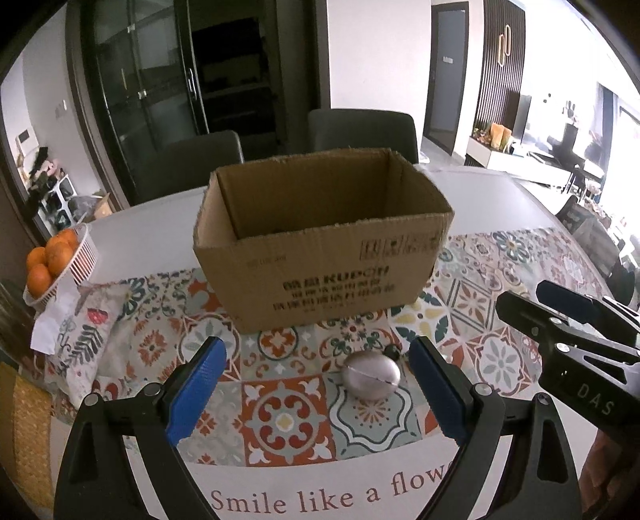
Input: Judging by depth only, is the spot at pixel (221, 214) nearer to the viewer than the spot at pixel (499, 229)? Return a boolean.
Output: True
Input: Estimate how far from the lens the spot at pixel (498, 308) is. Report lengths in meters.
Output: 0.120
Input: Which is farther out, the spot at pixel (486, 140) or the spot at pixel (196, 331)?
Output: spot at pixel (486, 140)
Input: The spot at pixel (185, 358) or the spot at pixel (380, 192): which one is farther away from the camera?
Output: spot at pixel (380, 192)
